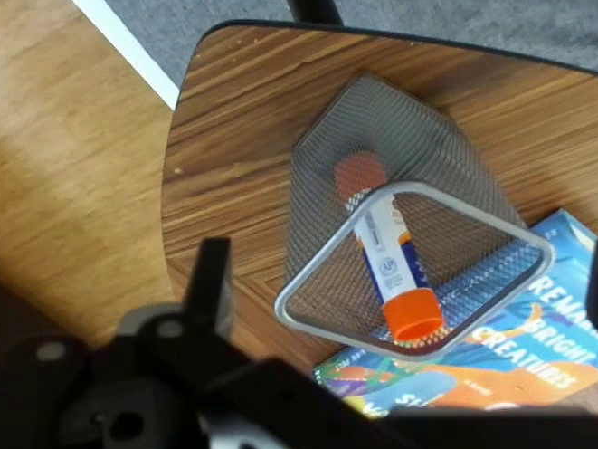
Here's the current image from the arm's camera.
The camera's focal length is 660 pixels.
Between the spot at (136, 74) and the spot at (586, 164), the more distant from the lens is the spot at (136, 74).
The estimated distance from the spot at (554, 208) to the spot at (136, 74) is 46.3 inches.
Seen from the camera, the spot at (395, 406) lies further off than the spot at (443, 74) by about 7.0 inches.
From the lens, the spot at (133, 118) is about 59.3 inches away.
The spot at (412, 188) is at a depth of 10.3 inches.
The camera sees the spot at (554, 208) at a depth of 17.2 inches.
